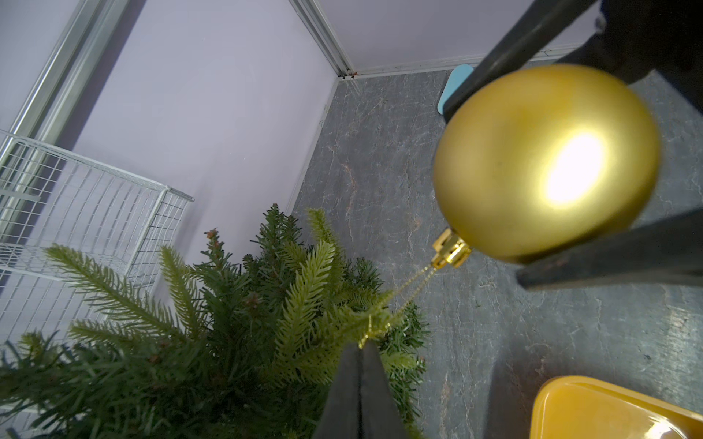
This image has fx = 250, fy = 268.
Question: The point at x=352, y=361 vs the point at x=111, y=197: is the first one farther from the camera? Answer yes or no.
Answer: no

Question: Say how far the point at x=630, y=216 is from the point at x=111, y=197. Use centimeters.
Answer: 52.6

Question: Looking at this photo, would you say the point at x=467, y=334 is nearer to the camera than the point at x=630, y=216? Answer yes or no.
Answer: no

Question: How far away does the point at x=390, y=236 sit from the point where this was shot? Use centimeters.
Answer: 45.8

